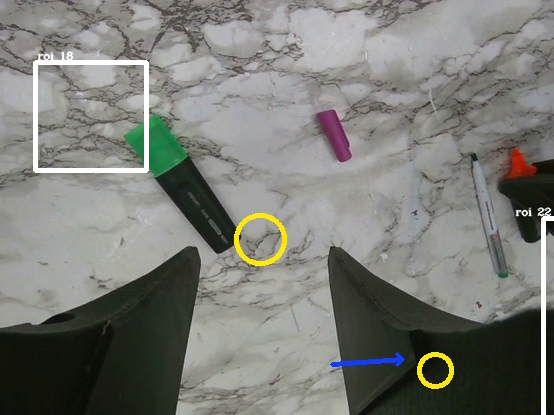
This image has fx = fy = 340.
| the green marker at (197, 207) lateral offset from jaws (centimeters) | left 5 |
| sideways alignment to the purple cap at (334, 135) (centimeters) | right 5 |
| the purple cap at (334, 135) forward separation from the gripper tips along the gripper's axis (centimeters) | 12 |
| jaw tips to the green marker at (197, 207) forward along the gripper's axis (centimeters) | 7 |
